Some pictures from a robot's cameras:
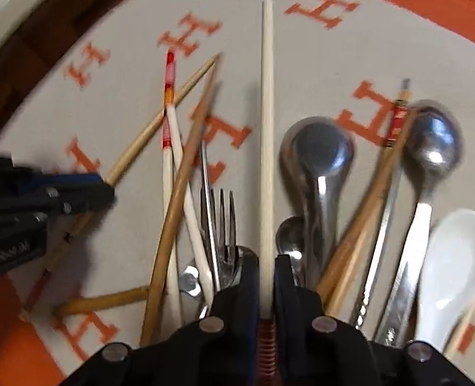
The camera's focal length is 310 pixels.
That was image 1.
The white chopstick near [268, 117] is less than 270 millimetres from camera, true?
yes
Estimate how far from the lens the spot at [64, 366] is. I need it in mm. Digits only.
166
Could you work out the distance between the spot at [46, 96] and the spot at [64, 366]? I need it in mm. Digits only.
246
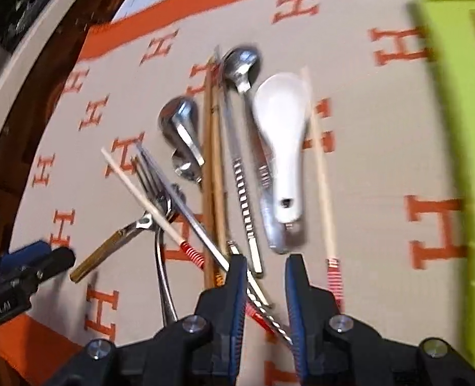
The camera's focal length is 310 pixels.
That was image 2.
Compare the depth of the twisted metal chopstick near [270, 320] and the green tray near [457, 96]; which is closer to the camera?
green tray
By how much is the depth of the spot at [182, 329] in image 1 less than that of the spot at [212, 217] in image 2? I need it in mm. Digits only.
128
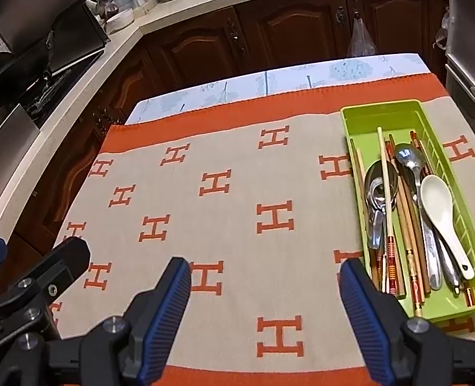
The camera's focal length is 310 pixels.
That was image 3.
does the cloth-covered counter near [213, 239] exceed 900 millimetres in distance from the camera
no
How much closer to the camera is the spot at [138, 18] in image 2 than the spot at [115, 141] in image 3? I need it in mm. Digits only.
212
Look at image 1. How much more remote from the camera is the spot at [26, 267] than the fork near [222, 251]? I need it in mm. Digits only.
33
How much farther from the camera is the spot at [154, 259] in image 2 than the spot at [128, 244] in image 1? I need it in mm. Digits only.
43
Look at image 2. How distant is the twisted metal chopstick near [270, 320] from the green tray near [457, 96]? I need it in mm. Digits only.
162
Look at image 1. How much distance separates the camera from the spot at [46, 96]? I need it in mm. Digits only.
262
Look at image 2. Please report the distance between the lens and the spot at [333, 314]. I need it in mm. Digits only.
85
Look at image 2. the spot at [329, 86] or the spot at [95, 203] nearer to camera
spot at [329, 86]
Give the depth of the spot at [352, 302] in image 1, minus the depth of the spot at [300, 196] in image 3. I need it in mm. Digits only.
-242
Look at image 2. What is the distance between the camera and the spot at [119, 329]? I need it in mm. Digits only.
220
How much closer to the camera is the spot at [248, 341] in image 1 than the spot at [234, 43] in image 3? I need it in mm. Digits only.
905
